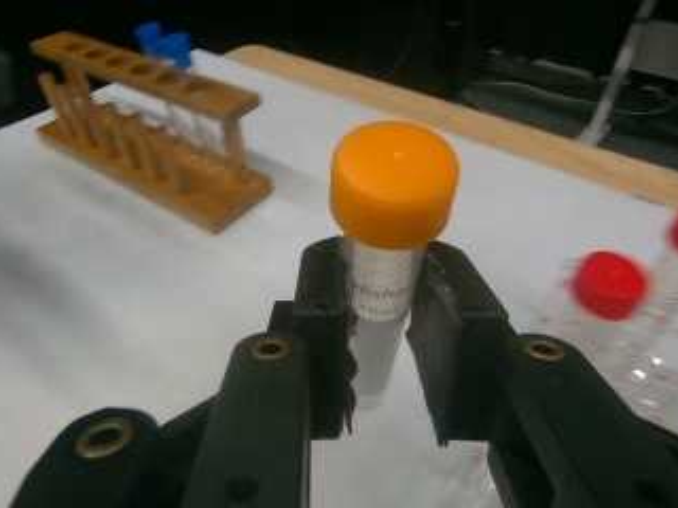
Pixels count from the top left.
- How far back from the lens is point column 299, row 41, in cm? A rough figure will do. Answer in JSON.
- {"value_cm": 156}
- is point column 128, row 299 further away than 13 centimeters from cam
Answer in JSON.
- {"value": true}
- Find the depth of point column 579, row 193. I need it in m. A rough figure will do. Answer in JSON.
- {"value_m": 0.38}
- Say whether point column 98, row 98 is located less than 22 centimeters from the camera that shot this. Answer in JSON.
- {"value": false}
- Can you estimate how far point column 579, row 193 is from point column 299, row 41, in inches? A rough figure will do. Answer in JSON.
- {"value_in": 55}
